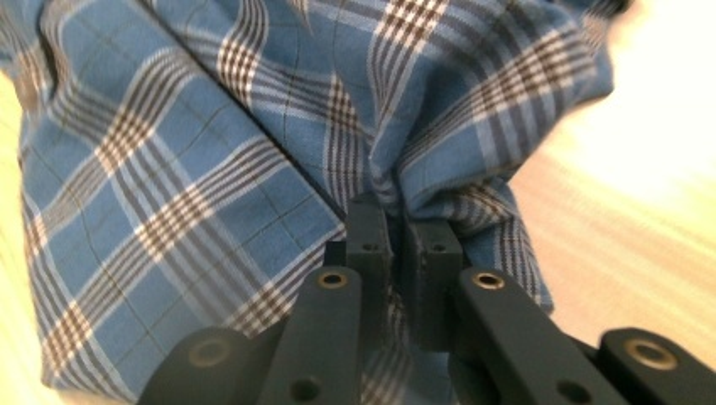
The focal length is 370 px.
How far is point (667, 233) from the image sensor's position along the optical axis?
14.3 cm

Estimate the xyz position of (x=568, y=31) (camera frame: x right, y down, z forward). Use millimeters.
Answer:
(44, -35, 76)

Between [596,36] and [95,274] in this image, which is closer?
[95,274]

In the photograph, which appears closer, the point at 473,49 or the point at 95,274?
the point at 473,49

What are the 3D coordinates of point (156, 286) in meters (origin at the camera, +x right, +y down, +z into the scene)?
(-0.059, 0.025, 0.108)

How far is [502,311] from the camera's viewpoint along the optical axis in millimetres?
61

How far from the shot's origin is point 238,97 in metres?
0.134

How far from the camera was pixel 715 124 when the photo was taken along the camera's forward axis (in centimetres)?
17.0

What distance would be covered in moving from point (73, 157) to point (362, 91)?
4.85 inches

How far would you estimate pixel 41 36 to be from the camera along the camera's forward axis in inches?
6.49

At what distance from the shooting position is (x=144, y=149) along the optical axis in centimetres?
13.6

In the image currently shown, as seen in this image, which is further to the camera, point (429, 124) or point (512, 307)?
point (429, 124)

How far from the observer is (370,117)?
0.100 metres

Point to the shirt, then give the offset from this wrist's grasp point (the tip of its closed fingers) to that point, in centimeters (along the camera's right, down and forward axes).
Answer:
(210, 169), offset (-5.8, -1.8, 1.1)

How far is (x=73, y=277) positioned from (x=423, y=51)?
12.4cm

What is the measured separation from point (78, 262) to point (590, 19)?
261mm

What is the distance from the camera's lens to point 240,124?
5.15 inches
